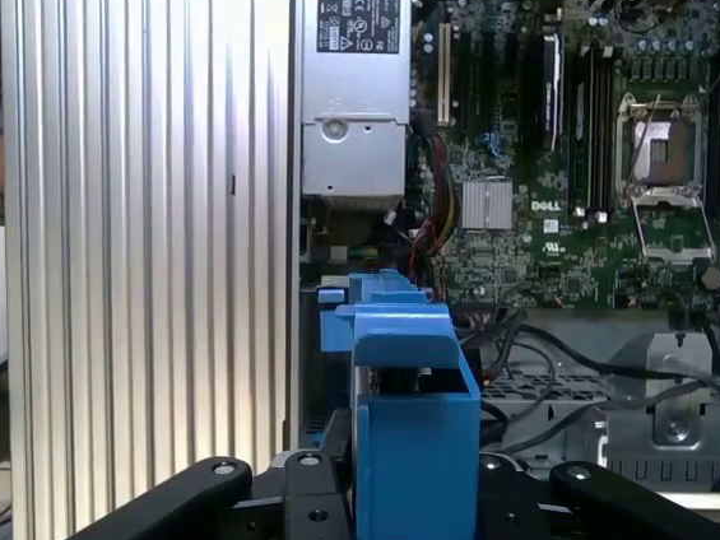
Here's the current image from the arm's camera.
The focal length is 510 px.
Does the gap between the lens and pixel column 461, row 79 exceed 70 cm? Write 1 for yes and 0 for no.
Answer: 0
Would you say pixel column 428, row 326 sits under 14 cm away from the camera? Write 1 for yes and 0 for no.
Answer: 1
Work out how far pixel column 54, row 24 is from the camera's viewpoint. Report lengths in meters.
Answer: roughly 0.453 m
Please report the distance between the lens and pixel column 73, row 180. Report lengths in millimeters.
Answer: roughly 453 mm
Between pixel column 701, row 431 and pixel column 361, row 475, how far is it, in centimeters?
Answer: roughly 39.0 cm
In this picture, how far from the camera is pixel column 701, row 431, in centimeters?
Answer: roughly 38.4 cm
